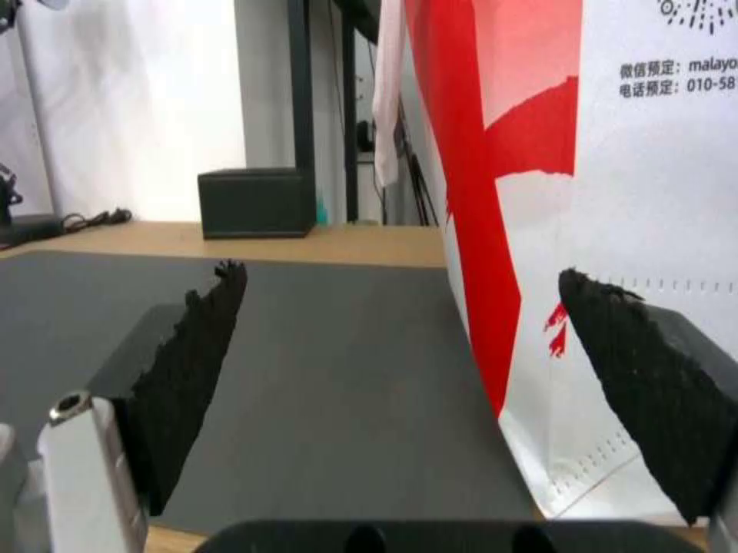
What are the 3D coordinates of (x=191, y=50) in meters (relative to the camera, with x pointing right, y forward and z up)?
(-0.389, 0.830, 0.377)

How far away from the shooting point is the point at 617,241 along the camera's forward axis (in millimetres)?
178

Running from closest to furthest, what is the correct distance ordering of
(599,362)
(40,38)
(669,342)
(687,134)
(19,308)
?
(669,342)
(599,362)
(687,134)
(19,308)
(40,38)

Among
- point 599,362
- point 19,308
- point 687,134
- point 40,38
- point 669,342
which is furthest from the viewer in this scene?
point 40,38

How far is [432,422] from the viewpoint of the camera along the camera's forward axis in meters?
0.287

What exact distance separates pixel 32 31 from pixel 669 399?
1.261 meters

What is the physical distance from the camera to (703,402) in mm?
76

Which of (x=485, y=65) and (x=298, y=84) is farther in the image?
(x=298, y=84)

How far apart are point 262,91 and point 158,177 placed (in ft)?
0.970

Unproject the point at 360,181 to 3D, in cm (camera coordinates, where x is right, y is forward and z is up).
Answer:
(-3.4, 192.2, 36.3)

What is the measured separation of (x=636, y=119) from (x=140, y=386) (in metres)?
0.205

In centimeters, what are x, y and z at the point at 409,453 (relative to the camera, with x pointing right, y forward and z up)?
(2.9, 26.2, -9.3)

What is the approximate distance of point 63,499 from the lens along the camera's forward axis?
2.40 inches

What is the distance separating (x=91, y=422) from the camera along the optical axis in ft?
0.226

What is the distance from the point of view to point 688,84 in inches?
6.37

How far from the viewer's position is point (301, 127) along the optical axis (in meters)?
0.930

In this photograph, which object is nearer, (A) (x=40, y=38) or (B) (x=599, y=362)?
(B) (x=599, y=362)

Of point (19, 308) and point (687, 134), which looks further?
point (19, 308)

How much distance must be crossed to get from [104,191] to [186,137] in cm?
26.1

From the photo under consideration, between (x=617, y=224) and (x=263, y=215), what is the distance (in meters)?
0.633

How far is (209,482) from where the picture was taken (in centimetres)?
24.8

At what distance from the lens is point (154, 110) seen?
34.34 inches

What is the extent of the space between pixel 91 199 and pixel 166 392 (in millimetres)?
1097
